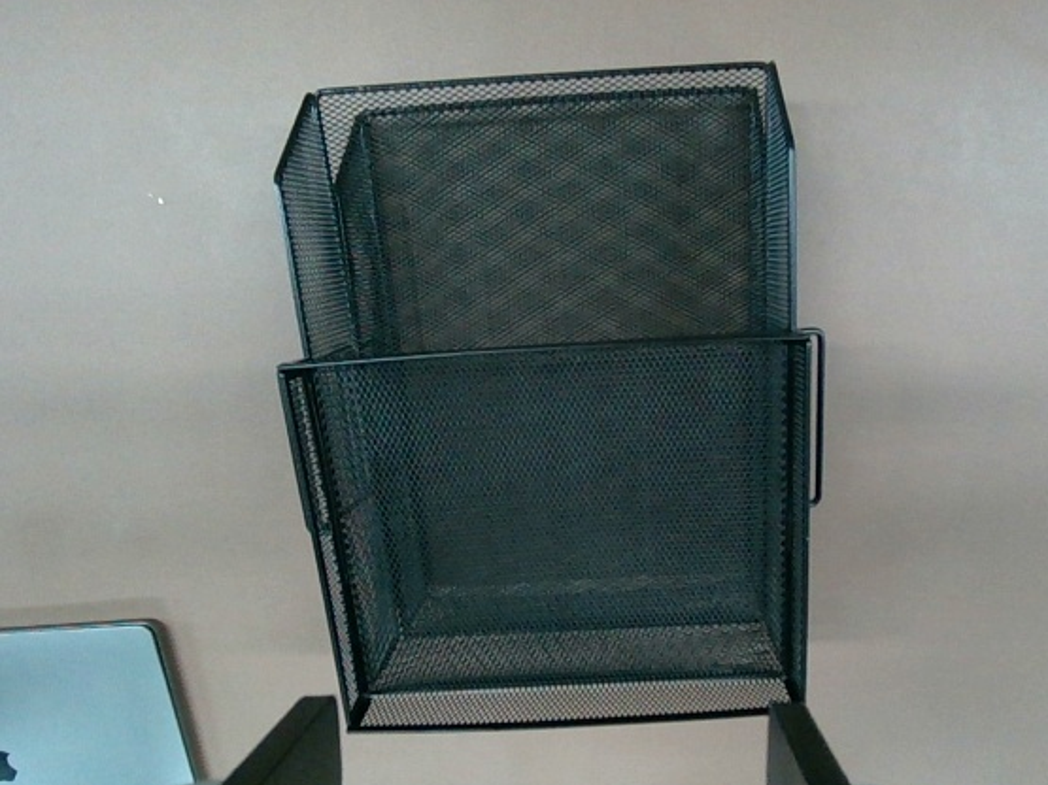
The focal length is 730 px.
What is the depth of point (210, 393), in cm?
49.7
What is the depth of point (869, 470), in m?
0.505
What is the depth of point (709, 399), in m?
0.487
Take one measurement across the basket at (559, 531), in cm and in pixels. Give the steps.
True size ≈ 25.3 cm
Opposite edges: (317, 549), (807, 519)
Size in pixels = √((807 - 317)² + (549 - 519)²) = 491 px
